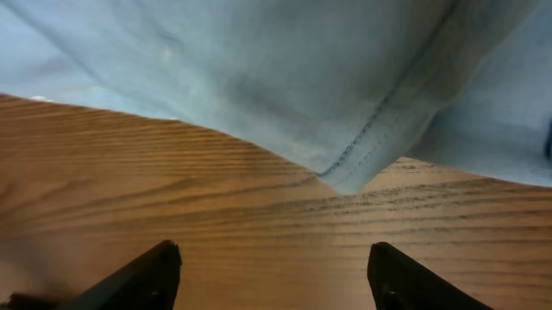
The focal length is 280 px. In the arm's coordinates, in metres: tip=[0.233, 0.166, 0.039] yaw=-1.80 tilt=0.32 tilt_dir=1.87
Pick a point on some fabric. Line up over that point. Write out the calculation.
Fabric: pixel (323, 77)
Spot straight below the gripper: (301, 172)
Gap right in the image ≈ 0.005 m
Gap up in the image ≈ 0.047 m
Image right, in the arm's axes = (cos(yaw), sin(yaw)) = (cos(-1.80), sin(-1.80)) = (-0.227, -0.974)
Image up, in the arm's axes = (-sin(yaw), cos(yaw)) = (0.974, -0.227)
Move = gap right × image right + gap up × image up = 0.005 × (-0.227, -0.974) + 0.047 × (0.974, -0.227) = (0.045, -0.016) m
Target = tip + move = (0.233, 0.166) + (0.045, -0.016) = (0.278, 0.150) m
Length of the move = √(0.045² + (-0.016)²) = 0.048 m
Lined up before the move (within 0.02 m)? 0.048 ≥ 0.02, so no
